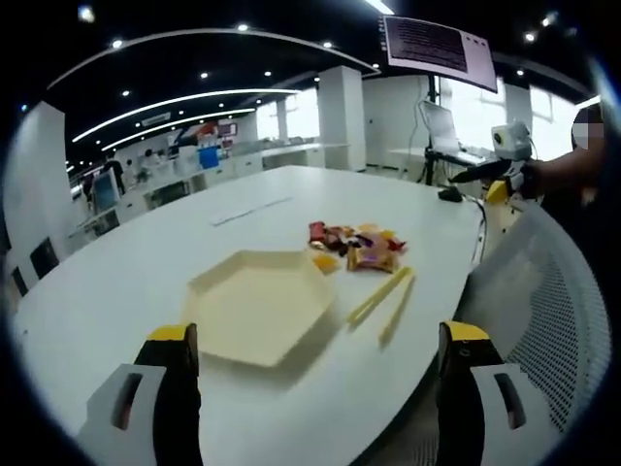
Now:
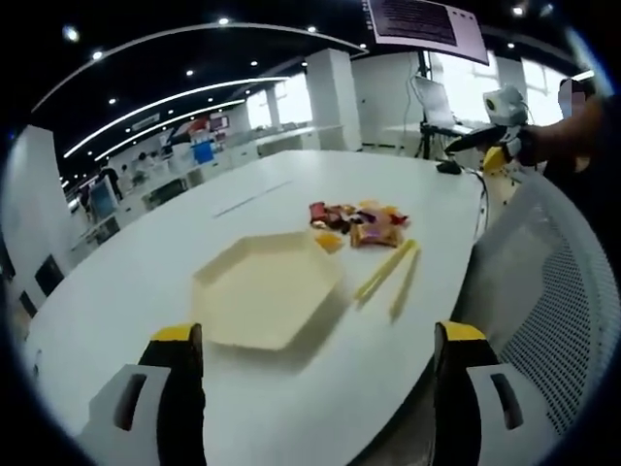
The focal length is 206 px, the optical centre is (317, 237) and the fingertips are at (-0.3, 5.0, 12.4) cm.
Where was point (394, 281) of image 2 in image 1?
[386, 306]
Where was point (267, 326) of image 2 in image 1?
[259, 343]
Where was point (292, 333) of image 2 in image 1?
[284, 351]
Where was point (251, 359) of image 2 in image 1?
[245, 374]
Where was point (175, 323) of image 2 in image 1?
[170, 324]
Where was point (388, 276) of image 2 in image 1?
[381, 301]
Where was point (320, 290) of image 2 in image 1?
[313, 312]
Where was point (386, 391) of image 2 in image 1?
[375, 409]
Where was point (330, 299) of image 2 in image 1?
[322, 321]
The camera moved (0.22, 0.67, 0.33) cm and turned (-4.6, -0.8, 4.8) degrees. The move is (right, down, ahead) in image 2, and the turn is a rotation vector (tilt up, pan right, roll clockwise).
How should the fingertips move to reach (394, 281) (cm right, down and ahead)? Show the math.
In image 1: (386, 306)
Lens distortion: small
With the camera's turn undone = (386, 306) rotated by (4.6, 0.8, -4.8) degrees = (392, 282)
Disparity in x = 392 - 394 = -2 px, too small to triangulate
Depth by eye ≈ 25.3 cm
Right of the camera ≈ 10.0 cm
Down from the camera ≈ 5.8 cm
From the fingertips = (right, down, depth) - fingertips = (10.0, 5.8, 25.3) - (-0.3, 5.0, 12.4) = (10.3, 0.8, 12.9) cm
Between the fingers? no
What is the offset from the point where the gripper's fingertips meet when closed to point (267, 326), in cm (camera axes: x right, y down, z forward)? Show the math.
In image 1: (259, 343)
Lens distortion: too large to triangulate
Depth by eye ≈ 21.7 cm
Right of the camera ≈ -5.8 cm
Down from the camera ≈ 10.3 cm
From the fingertips = (right, down, depth) - fingertips = (-5.8, 10.3, 21.7) - (-0.3, 5.0, 12.4) = (-5.5, 5.3, 9.3) cm
Between the fingers? no
